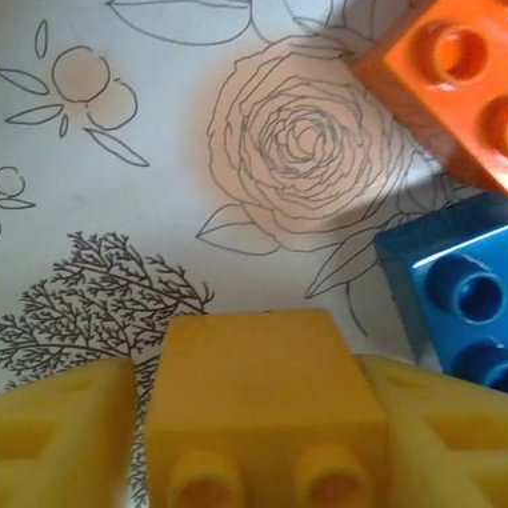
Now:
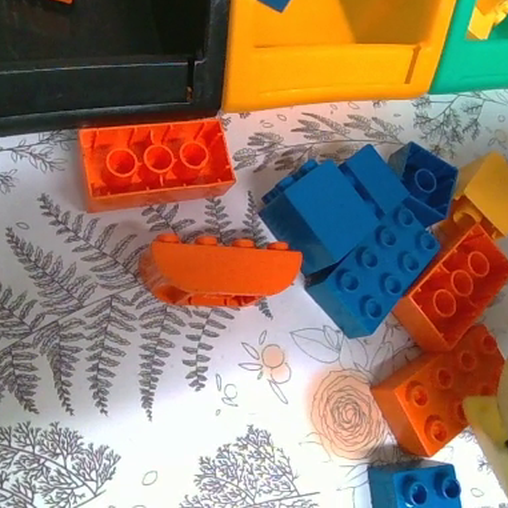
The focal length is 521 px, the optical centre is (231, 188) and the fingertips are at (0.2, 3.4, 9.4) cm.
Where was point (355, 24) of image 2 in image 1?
out of view
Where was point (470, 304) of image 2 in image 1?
out of view
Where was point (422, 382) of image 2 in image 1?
[460, 16]
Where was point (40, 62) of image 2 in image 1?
out of view
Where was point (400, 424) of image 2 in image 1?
[436, 129]
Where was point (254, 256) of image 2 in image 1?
out of view
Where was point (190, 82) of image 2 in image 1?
out of view
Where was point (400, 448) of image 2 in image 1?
[451, 176]
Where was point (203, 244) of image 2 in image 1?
out of view
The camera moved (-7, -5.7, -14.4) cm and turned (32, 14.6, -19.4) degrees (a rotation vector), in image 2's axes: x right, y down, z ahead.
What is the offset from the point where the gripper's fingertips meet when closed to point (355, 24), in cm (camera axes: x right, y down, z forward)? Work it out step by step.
Match in image 1: out of view, so can't triangulate
Depth by eye ≈ 30.9 cm
Right of the camera = (x - centre x) · depth / focal length = (355 - 231) · 30.9 / 521 = 7.4 cm
Down from the camera = (y - centre y) · depth / focal length = (24 - 188) · 30.9 / 521 = -9.7 cm
From the fingertips = (right, down, depth) - fingertips = (7.4, -9.7, 30.9) - (0.2, 3.4, 9.4) = (7.2, -13.1, 21.5) cm
Would the fingertips close on that exact spot? no
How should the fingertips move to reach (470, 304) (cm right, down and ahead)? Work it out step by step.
Match in image 1: out of view, so can't triangulate
Depth by eye ≈ 25.3 cm
Right of the camera = (x - centre x) · depth / focal length = (470 - 231) · 25.3 / 521 = 11.6 cm
Down from the camera = (y - centre y) · depth / focal length = (304 - 188) · 25.3 / 521 = 5.6 cm
From the fingertips = (right, down, depth) - fingertips = (11.6, 5.6, 25.3) - (0.2, 3.4, 9.4) = (11.4, 2.2, 15.9) cm
Would the fingertips close on that exact spot? no
